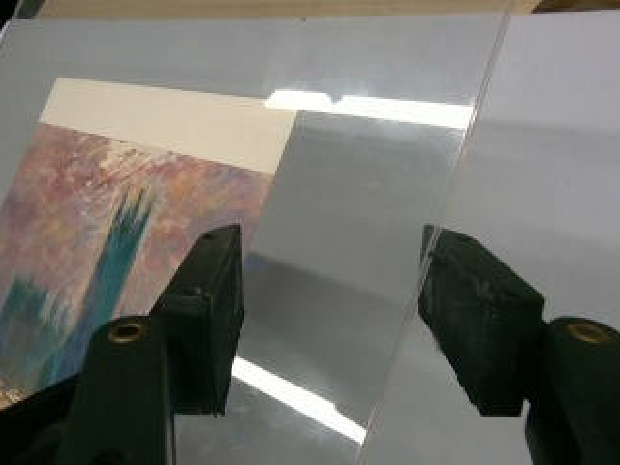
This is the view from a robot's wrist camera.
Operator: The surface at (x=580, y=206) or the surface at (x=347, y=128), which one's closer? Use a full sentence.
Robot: Of the two, the surface at (x=347, y=128) and the surface at (x=580, y=206), the one nearest the camera is the surface at (x=580, y=206).
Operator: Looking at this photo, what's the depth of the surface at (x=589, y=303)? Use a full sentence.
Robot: Judging by eye, the surface at (x=589, y=303) is 153mm from the camera.
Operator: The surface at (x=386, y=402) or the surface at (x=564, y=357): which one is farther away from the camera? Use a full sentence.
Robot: Of the surface at (x=386, y=402) and the surface at (x=564, y=357), the more distant from the viewpoint is the surface at (x=386, y=402).
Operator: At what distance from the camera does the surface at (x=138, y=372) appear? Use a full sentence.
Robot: From where the picture was taken, the surface at (x=138, y=372) is about 61mm away.
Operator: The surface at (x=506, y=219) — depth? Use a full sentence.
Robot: In camera coordinates, the surface at (x=506, y=219) has a depth of 175mm.
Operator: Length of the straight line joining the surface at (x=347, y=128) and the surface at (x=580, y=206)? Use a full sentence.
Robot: The 3D distance between the surface at (x=347, y=128) and the surface at (x=580, y=206) comes to 111mm.
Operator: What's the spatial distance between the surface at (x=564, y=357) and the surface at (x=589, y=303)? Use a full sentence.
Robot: The distance from the surface at (x=564, y=357) to the surface at (x=589, y=303) is 107mm.
